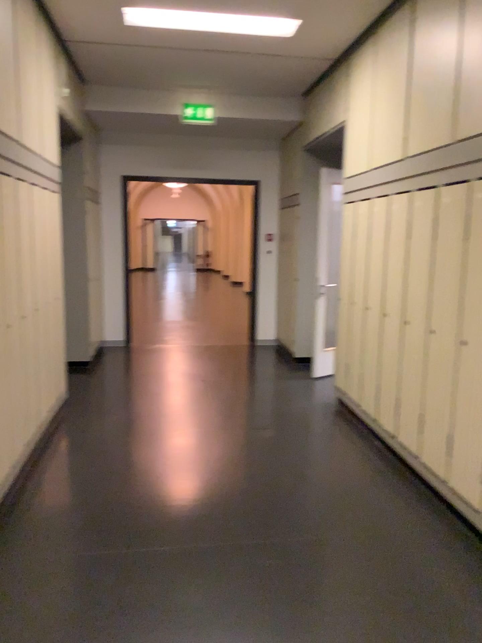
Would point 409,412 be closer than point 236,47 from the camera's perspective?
Yes

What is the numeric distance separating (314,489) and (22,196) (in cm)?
246

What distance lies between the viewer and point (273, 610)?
2.10 metres

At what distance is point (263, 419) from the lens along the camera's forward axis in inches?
170

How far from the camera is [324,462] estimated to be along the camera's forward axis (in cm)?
350

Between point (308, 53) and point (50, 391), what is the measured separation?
3.24 meters

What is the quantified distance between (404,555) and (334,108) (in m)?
3.56

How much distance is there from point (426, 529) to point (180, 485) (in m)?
1.38

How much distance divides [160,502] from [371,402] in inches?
65.4

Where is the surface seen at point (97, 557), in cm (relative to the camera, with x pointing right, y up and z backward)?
(-65, -110, -241)

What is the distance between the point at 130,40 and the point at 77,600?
368cm

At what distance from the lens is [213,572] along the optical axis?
91.3 inches

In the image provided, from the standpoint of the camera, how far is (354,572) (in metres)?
2.35

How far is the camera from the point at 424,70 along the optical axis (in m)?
3.09

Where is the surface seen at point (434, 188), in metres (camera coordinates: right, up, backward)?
(1.12, 0.72, -3.05)

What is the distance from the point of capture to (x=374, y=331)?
3.72 meters

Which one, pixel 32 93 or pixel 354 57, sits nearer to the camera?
pixel 32 93

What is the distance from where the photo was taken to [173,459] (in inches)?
138

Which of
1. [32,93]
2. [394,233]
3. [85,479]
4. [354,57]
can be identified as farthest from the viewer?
[354,57]

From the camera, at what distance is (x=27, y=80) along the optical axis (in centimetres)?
293

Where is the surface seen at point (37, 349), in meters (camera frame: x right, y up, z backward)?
(-1.33, -0.23, -3.49)

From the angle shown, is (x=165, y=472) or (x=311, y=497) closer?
(x=311, y=497)

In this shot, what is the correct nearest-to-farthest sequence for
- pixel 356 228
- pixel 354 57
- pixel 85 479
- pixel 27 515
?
1. pixel 27 515
2. pixel 85 479
3. pixel 356 228
4. pixel 354 57
